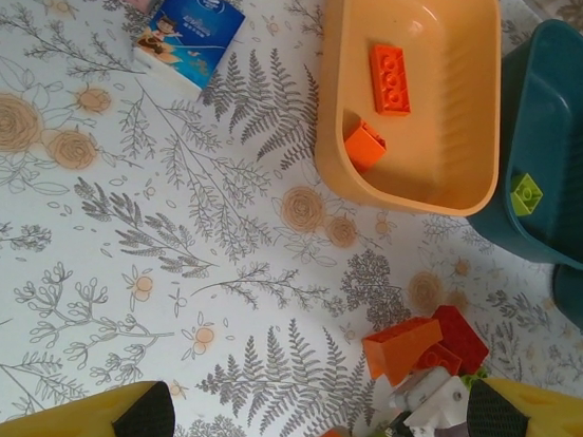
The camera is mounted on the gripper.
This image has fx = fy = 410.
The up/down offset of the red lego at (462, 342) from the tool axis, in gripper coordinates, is 177 mm down.
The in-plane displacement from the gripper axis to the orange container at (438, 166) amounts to 123 mm right and 33 mm down.
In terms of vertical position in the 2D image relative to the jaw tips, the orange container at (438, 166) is further up.
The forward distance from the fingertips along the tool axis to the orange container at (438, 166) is 335 mm.
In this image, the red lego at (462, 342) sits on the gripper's right.
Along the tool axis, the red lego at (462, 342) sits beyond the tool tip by 241 mm.
